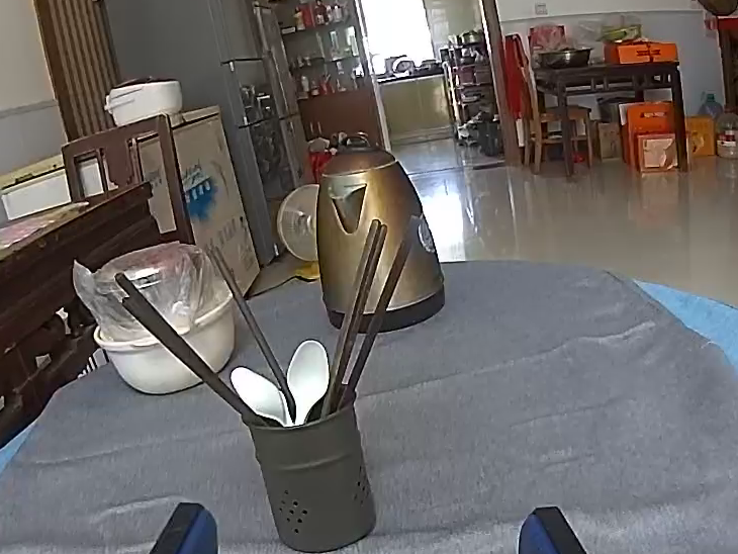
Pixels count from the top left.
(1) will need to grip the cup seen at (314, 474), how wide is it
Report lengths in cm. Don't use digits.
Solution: Seven centimetres
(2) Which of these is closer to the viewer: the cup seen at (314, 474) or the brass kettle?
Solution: The cup
